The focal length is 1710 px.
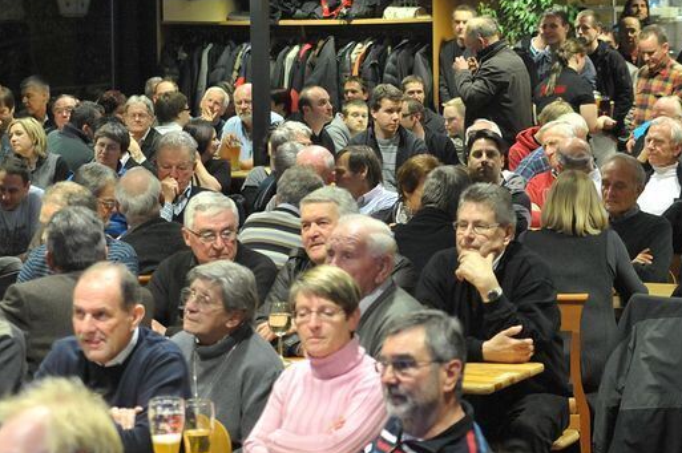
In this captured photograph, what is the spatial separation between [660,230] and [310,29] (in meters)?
8.88

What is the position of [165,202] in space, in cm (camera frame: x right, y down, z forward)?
(-93, -13, 916)

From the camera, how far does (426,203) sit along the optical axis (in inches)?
288

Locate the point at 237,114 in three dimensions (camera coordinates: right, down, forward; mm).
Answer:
(-800, -865, 13344)

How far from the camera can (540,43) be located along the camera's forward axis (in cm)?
1317

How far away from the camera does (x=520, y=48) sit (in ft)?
43.2

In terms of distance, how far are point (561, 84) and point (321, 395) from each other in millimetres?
7724

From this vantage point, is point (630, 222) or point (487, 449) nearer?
point (487, 449)

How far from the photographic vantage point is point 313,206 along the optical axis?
23.0ft

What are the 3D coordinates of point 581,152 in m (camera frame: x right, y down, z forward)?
(1.25, -0.39, 8.84)

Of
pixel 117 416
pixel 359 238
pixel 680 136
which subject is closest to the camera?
pixel 117 416

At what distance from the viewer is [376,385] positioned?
4984mm

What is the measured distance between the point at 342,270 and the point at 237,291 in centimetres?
34

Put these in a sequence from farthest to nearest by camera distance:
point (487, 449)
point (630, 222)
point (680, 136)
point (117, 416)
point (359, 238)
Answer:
point (680, 136) → point (630, 222) → point (359, 238) → point (117, 416) → point (487, 449)

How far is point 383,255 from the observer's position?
6057mm

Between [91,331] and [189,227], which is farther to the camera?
[189,227]

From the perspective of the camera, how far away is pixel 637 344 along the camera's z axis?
6241 mm

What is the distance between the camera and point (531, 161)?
9.70m

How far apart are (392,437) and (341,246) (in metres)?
1.86

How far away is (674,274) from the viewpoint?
27.6 feet

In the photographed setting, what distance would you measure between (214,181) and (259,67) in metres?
2.31

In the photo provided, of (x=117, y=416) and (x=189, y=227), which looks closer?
(x=117, y=416)

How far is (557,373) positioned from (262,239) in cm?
211
